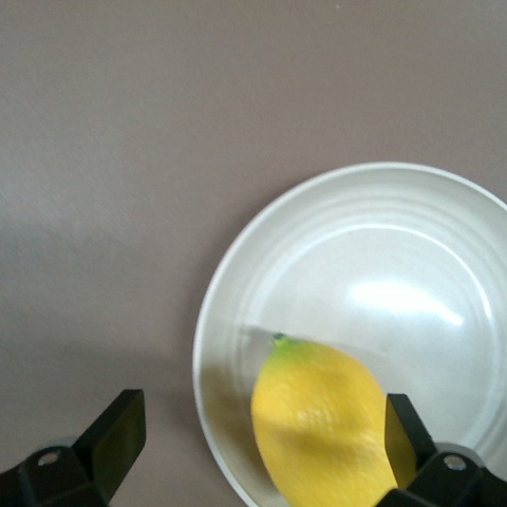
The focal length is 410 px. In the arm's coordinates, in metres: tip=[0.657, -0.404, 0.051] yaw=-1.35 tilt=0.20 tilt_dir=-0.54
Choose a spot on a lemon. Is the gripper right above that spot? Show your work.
Lemon: at (320, 428)
Where the gripper would land: (264, 408)
Offset right in the image ≈ 0.020 m
Offset up in the image ≈ -0.005 m
Image right, in the arm's axes = (cos(yaw), sin(yaw)) = (cos(-1.35), sin(-1.35)) = (0.219, -0.976)
Image up, in the arm's axes = (-sin(yaw), cos(yaw)) = (0.976, 0.219)
Move = offset right × image right + offset up × image up = 0.020 × (0.219, -0.976) + (-0.005) × (0.976, 0.219) = (0.000, -0.021) m
Target = tip + move = (0.657, -0.404) + (0.000, -0.021) = (0.657, -0.425) m
Length of the move = √(0.000² + (-0.021)²) = 0.021 m
Lined up (within 0.02 m)? 0.021 ≥ 0.02, so no
